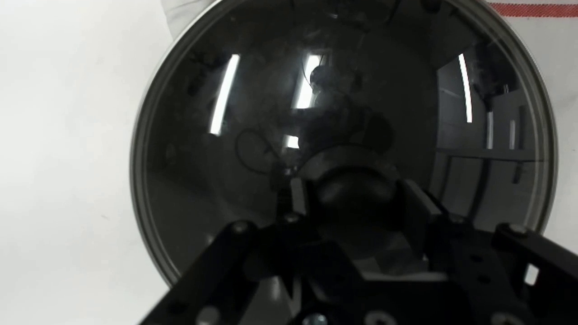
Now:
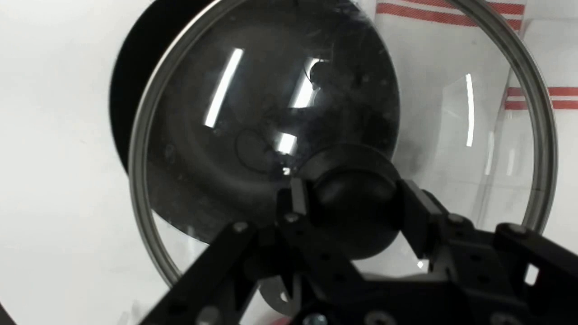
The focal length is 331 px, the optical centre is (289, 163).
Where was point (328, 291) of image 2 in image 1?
on the gripper
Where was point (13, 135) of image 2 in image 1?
[21, 218]
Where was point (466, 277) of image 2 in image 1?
on the gripper
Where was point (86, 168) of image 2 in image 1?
[111, 247]
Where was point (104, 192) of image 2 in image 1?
[134, 273]
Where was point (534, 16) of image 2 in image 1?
out of view
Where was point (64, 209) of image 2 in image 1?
[88, 298]
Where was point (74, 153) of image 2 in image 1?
[94, 230]
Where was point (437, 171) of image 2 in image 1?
hidden
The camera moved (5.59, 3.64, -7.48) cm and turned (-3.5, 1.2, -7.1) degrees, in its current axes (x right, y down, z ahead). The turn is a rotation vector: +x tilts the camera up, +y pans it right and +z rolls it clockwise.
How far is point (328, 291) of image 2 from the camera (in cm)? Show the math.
Same point in image 1: it moves with the camera, so can't triangulate
Depth ~ 8.5 cm
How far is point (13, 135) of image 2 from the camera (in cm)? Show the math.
Same point in image 1: (21, 218)
Lens distortion: small
With the camera's turn undone = (21, 218) rotated by (3.5, -1.2, 7.1) degrees = (7, 164)
Parallax in y = 164 - 135 = 29 px
Pixels from centre = 164 - 163 = 1 px
Depth = (focal length * move down - pixels from centre * move ahead) / parallax = (331 * 3.64 - 1 * (-7.48)) / 29 = (1204.84 - (-7.48)) / 29 = 1212.32 / 29 = 41.8 cm
